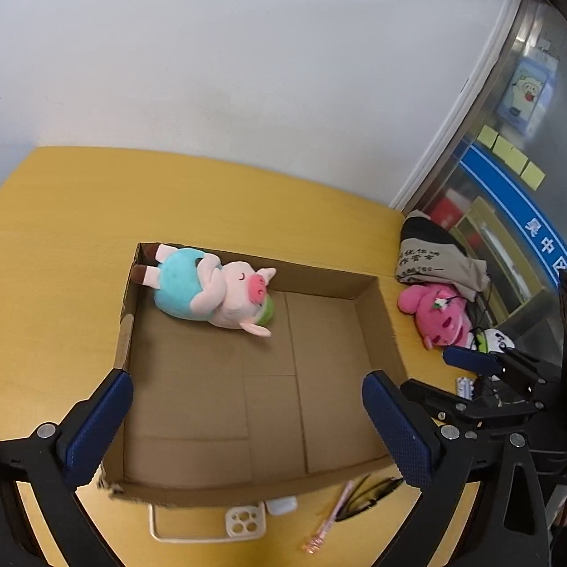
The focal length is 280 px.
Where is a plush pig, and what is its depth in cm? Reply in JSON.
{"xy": [192, 287], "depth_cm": 35.9}
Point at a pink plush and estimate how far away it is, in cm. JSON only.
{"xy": [437, 305], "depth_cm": 52.1}
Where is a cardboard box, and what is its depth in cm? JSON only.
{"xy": [235, 418], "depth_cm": 35.5}
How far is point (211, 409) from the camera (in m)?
0.353
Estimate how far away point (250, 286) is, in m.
0.378
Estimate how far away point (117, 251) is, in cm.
46.8
